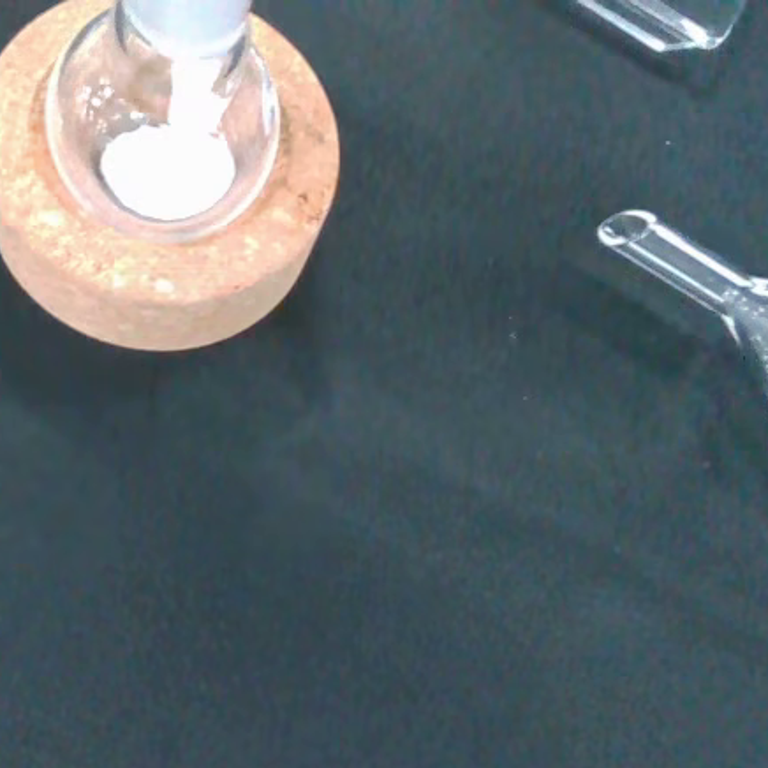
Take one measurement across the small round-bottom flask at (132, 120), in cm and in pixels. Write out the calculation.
Actual size ~ 5.0 cm
Edges: (46, 120), (279, 120)
Apparent size = 279 - 46 = 233 px
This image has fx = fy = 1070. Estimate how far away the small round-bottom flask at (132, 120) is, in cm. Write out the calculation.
Distance = focal length * actual size / apparent size = 1070 * 5.0 / 233 = 23.0 cm
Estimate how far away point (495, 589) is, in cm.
24.4
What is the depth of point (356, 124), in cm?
27.9
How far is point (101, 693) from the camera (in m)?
0.223
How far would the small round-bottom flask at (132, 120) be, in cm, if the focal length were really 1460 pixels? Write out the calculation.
Distance = focal length * actual size / apparent size = 1460 * 5.0 / 233 = 31.3 cm
